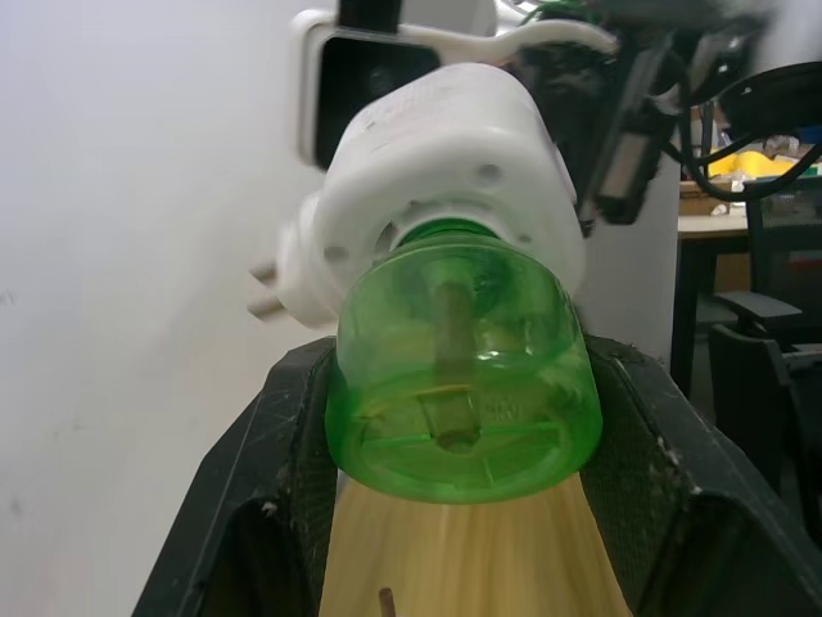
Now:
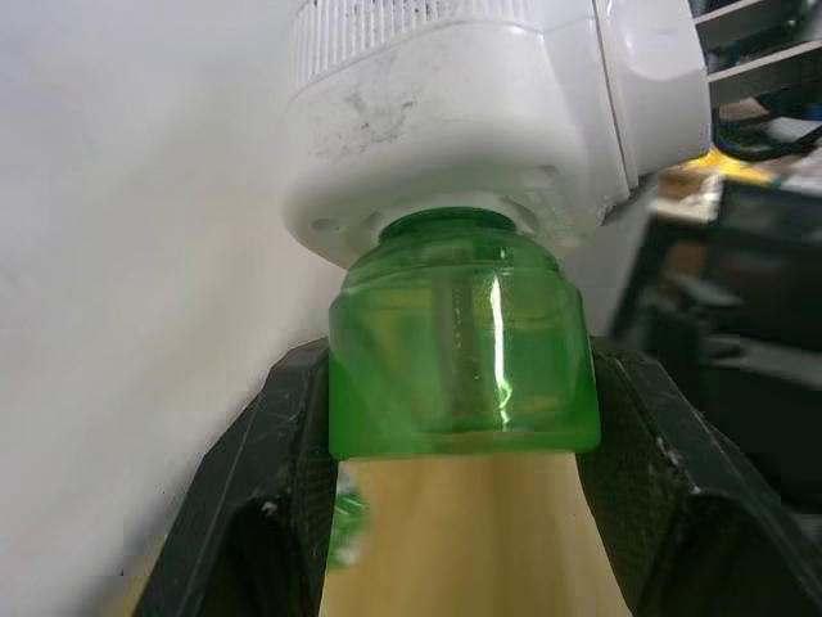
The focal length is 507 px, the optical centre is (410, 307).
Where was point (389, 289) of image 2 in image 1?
moved
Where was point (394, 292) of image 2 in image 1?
moved
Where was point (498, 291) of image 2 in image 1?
moved
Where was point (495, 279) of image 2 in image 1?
moved
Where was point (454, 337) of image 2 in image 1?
moved
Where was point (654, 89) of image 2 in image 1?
moved
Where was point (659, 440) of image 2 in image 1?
on the gripper
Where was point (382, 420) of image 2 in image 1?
moved
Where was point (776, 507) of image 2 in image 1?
on the gripper
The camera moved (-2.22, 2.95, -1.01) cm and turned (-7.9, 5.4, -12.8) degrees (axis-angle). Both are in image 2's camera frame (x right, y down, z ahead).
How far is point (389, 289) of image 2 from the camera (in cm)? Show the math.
Same point in image 1: it moved, so can't triangulate
Depth: about 6.9 cm
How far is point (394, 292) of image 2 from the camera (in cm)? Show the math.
Same point in image 1: it moved, so can't triangulate
Depth: about 6.8 cm
